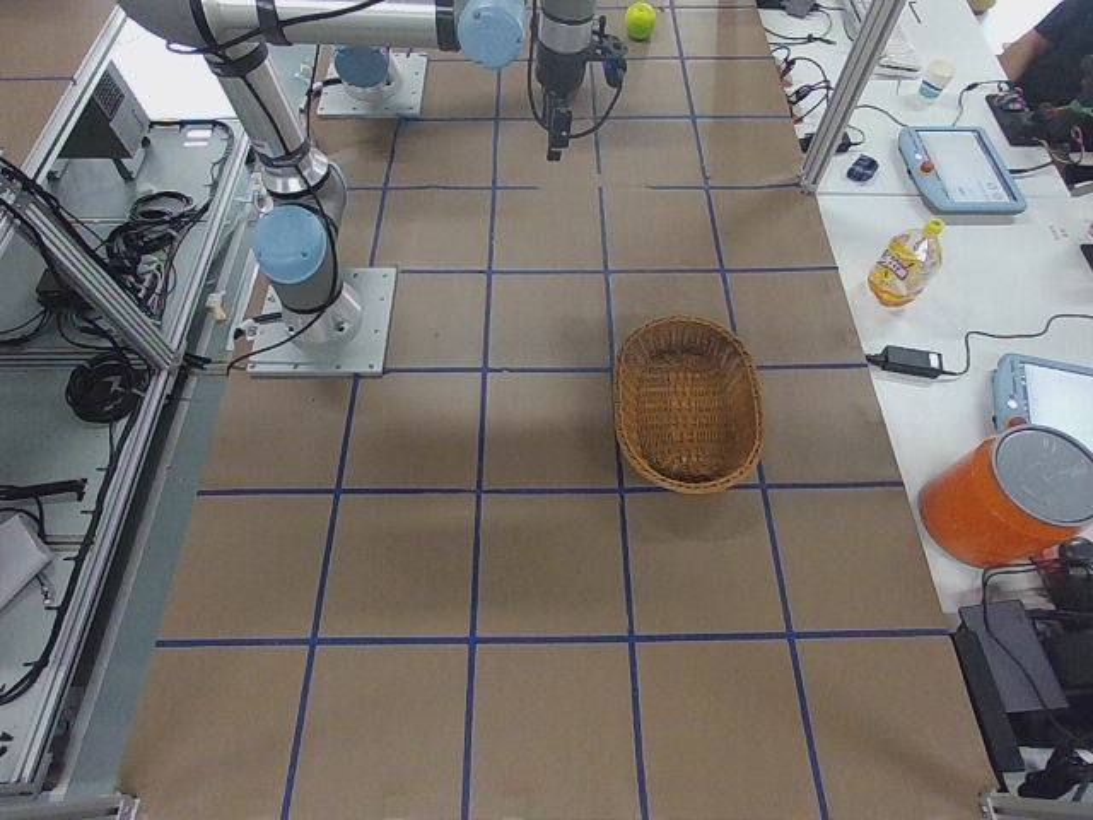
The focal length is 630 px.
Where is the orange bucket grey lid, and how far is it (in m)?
(1017, 494), 0.917 m
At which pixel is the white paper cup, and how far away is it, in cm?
(941, 74), 164.1 cm
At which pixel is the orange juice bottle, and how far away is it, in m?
(909, 263), 1.261 m
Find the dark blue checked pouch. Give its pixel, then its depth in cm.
(865, 166), 152.3 cm
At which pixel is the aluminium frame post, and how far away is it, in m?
(875, 40), 1.106 m
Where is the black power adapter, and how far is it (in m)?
(911, 361), 1.253 m
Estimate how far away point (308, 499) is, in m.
1.057
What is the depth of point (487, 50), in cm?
71.9
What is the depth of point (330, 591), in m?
0.982
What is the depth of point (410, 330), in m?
1.231
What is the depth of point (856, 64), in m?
1.159
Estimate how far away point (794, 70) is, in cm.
173.0
